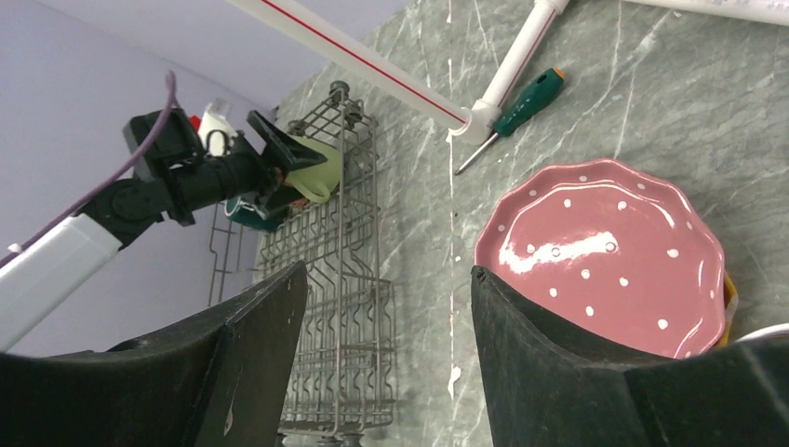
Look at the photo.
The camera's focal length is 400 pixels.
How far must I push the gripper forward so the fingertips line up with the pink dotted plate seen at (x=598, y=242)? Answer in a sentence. The axial distance from the jaws to the pink dotted plate seen at (x=598, y=242) is 11.8 centimeters.
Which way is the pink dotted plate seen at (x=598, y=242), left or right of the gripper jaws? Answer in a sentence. From the hand's current position, the pink dotted plate seen at (x=598, y=242) is to the right.
